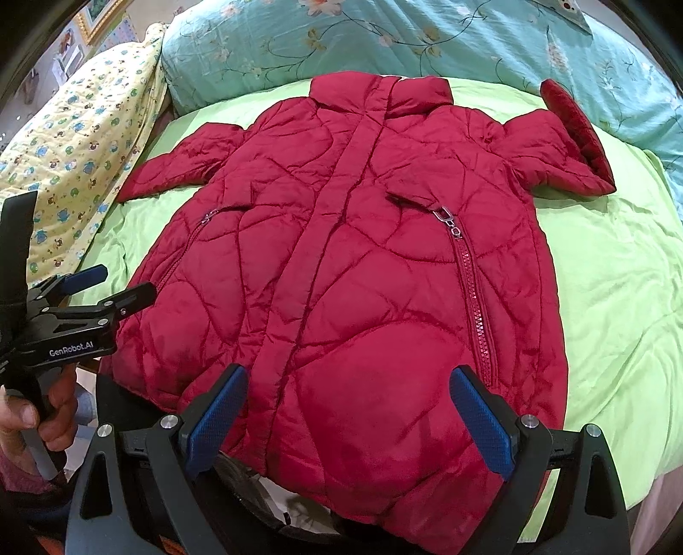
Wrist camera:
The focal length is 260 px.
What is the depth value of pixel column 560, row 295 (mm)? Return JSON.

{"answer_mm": 195}

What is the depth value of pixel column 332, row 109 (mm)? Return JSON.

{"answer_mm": 390}

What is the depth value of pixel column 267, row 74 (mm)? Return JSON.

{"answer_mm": 484}

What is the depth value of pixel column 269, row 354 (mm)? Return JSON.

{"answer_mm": 217}

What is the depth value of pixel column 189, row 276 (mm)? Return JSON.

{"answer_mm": 271}

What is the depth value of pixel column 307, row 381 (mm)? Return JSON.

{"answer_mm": 192}

